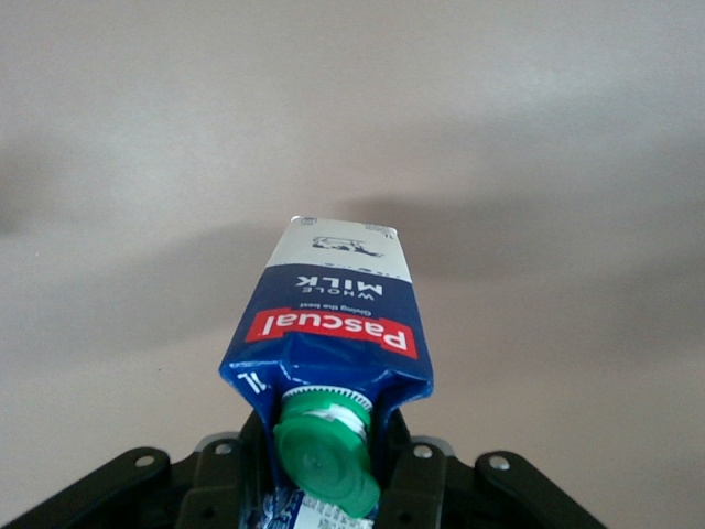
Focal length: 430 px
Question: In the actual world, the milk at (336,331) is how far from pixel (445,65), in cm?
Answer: 33.2 centimeters

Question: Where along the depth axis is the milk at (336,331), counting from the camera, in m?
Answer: 0.142 meters

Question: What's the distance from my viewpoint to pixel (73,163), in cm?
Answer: 38.7 centimeters

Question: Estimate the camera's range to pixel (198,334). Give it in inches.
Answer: 17.4 inches

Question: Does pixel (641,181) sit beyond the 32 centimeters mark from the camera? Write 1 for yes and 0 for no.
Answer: 1

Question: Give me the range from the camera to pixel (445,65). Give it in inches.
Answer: 15.2 inches

